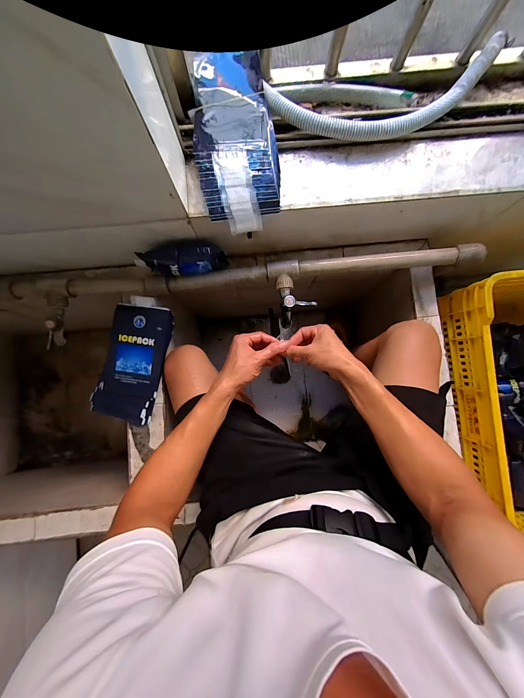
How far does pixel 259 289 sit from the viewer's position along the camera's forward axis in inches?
30.31

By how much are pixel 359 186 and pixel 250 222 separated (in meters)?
0.197

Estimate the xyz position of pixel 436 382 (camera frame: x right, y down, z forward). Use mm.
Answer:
(327, 63, 499)

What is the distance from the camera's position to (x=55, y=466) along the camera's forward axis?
0.948m

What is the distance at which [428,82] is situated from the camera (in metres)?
0.484

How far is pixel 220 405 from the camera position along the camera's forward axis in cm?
42.1

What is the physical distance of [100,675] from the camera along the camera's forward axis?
14.3 cm

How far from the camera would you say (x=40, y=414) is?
936 mm

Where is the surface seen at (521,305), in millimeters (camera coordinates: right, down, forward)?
(797, -134, 818)

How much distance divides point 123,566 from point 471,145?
756 mm

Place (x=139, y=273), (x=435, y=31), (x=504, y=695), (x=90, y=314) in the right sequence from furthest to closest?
(x=435, y=31)
(x=90, y=314)
(x=139, y=273)
(x=504, y=695)

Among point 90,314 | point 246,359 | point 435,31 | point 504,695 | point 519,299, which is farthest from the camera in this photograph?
point 435,31

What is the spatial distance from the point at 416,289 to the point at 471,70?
0.363m

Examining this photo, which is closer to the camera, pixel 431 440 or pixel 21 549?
pixel 431 440

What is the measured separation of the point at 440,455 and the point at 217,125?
59.9 centimetres

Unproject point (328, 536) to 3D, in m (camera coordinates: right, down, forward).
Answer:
(0.076, 0.215, 0.305)

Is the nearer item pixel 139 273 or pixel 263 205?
pixel 263 205

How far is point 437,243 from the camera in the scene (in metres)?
0.614

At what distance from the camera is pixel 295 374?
0.966 m

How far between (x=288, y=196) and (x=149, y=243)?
0.895ft

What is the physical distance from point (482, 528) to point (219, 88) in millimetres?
718

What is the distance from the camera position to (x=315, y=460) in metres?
0.487

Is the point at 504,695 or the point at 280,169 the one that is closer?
the point at 504,695
